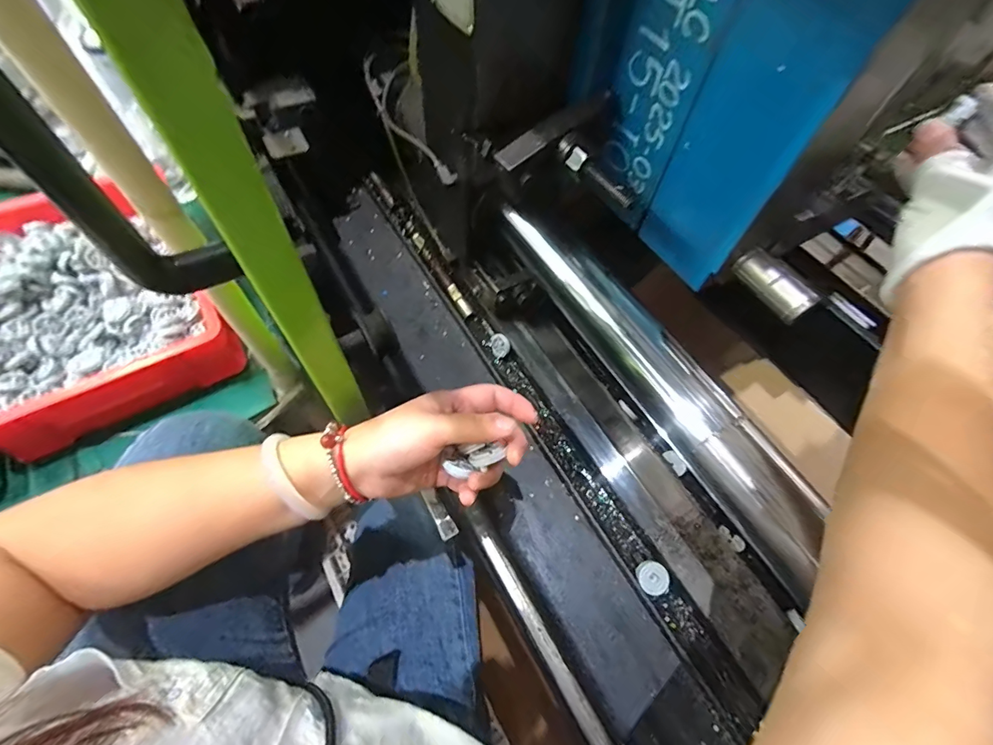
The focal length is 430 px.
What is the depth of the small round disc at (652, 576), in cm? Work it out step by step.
Endpoints: (653, 560), (653, 597)
Physical size ≈ 3.6 cm
Size in pixels = 597 - 560 = 37 px
Depth = focal length * physical size / size in pixels = 430 * 3.6 / 37 = 41.8 cm
